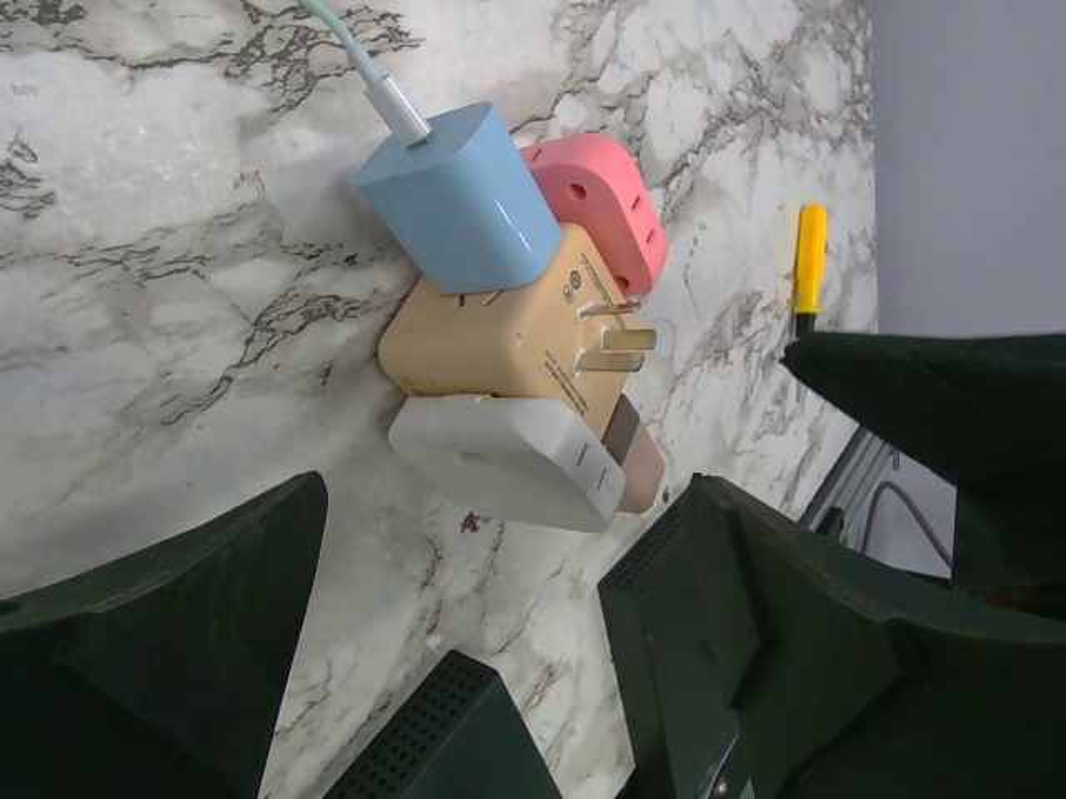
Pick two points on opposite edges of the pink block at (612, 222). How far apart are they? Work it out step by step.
Actual size ≈ 5.4 cm
Edge pixels: (566, 138), (650, 289)
Apparent size = √((650 − 566)² + (289 − 138)²) = 173 px
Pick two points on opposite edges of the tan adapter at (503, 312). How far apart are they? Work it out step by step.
Actual size ≈ 7.8 cm
Edge pixels: (411, 291), (654, 346)
Apparent size = √((654 − 411)² + (346 − 291)²) = 249 px
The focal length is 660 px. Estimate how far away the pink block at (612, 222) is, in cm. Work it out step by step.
Distance = focal length × actual size ÷ apparent size = 660 × 5.4 ÷ 173 = 20.6 cm
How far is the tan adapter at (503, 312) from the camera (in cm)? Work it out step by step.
Distance = focal length × actual size ÷ apparent size = 660 × 7.8 ÷ 249 = 20.7 cm
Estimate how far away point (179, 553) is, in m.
0.096
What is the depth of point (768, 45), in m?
0.423
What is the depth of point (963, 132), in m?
0.598
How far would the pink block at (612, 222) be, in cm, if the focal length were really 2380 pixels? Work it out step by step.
Distance = focal length × actual size ÷ apparent size = 2380 × 5.4 ÷ 173 = 74.3 cm
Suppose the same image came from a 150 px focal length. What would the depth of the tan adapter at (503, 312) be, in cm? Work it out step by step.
Distance = focal length × actual size ÷ apparent size = 150 × 7.8 ÷ 249 = 4.7 cm
